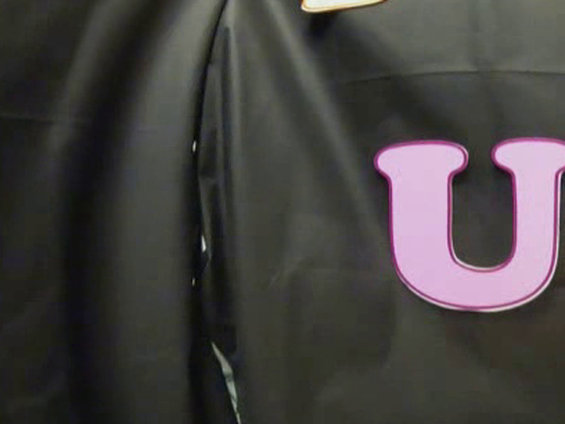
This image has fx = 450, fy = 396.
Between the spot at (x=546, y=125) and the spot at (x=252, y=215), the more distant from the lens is the spot at (x=252, y=215).
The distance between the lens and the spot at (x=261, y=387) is 66 centimetres.
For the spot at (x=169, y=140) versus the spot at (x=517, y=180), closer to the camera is the spot at (x=517, y=180).
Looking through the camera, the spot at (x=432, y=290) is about 61 centimetres away.
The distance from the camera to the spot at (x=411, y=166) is 65 centimetres.
